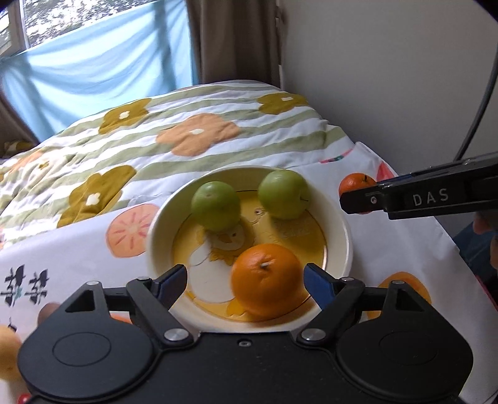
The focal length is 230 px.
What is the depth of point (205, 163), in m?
0.658
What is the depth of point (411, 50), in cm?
44.2
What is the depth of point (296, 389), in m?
0.042
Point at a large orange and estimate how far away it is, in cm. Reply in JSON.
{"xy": [267, 272], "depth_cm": 16.7}
